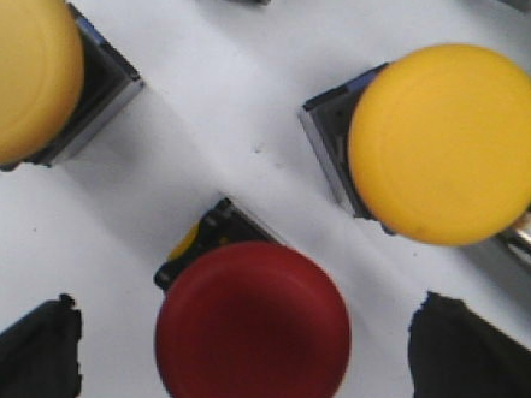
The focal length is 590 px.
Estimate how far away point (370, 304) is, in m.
0.191
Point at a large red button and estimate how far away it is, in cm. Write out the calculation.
Position in the image: (252, 344)
Edges: (155, 340), (349, 340)
Size in pixels = 349 − 155 = 194 px
True size ≈ 3.8 cm
Distance = focal length × true size / size in pixels = 590 × 3.8 / 194 = 11.6 cm
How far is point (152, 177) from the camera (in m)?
0.184
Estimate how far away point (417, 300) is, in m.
0.192
